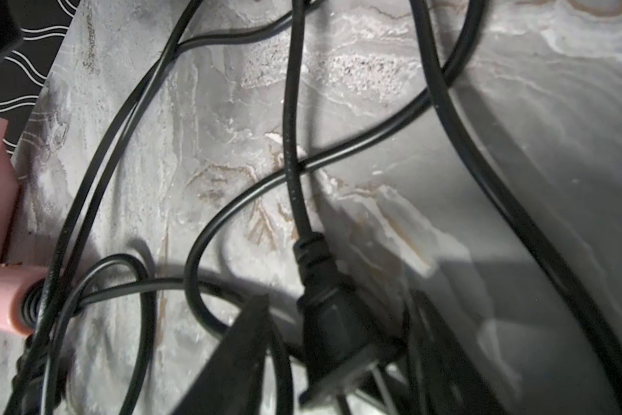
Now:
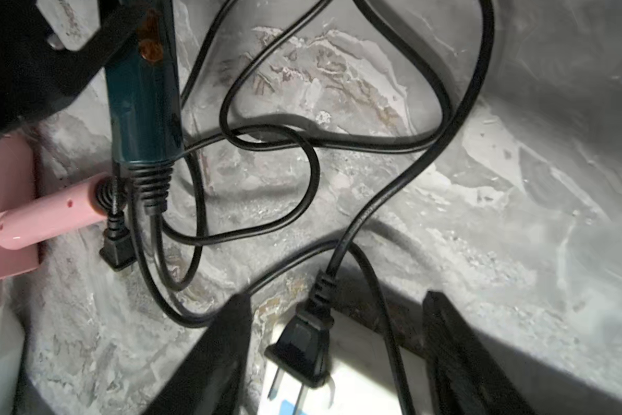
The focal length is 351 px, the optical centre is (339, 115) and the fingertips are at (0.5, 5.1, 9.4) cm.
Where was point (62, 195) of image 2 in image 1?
out of view
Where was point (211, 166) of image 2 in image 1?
[168, 319]
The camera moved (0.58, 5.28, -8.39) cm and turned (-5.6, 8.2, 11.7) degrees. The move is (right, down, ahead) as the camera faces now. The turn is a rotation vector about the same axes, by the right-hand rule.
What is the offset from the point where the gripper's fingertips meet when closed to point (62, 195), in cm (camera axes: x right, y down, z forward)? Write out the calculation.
Same point in image 1: out of view, so can't triangulate
Estimated depth: about 25.9 cm
Right of the camera: about -20.4 cm
Down from the camera: about 5.6 cm
From the fingertips = (right, down, depth) - fingertips = (-20.4, 5.6, 25.9) - (0.5, 5.1, 9.4) = (-20.9, 0.5, 16.5) cm
Is that point where the fingertips would close? no
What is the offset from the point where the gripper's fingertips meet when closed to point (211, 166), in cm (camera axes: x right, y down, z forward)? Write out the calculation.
Same point in image 1: (168, 319)
Lens distortion: small
With the camera's turn undone = (168, 319) rotated by (5.6, -8.2, -11.7) degrees = (157, 324)
Parallax in y = 324 - 166 = 158 px
Pixels from centre = 324 - 115 = 209 px
Depth = (focal length * move down - pixels from centre * move ahead) / parallax = (351 * 5.28 - 209 * (-8.39)) / 158 = (1853.28 - (-1753.51)) / 158 = 3606.79 / 158 = 22.8 cm
Right of the camera: about -8.3 cm
Down from the camera: about 3.1 cm
From the fingertips = (right, down, depth) - fingertips = (-8.3, 3.1, 22.8) - (0.5, 5.1, 9.4) = (-8.8, -2.0, 13.4) cm
Is that point where the fingertips would close? no
